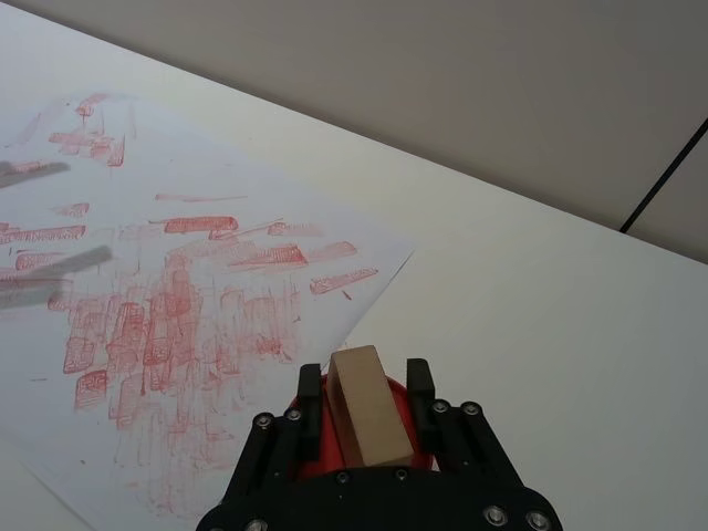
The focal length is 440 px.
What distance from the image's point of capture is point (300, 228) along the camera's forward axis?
0.907ft

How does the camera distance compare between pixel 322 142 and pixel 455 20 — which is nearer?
pixel 455 20

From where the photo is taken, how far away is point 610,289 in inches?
11.12

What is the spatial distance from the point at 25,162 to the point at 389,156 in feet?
0.83

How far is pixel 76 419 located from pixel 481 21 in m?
0.32

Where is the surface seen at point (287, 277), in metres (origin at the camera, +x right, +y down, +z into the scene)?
(-0.040, 0.007, 0.249)

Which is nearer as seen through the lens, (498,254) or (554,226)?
(498,254)

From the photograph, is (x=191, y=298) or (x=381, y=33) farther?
(x=381, y=33)

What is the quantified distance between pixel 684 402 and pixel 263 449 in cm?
23.5

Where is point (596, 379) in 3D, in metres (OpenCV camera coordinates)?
(0.132, 0.063, 0.237)

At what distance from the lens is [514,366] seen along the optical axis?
0.23m

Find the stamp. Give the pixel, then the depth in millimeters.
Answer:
(366, 407), 146 millimeters

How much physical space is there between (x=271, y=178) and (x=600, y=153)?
23.3 cm

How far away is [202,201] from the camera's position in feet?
0.91

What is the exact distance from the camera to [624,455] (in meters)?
0.21

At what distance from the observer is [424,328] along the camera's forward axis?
242mm

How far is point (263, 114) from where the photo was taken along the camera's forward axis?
1.185 feet

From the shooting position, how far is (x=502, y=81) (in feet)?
0.99
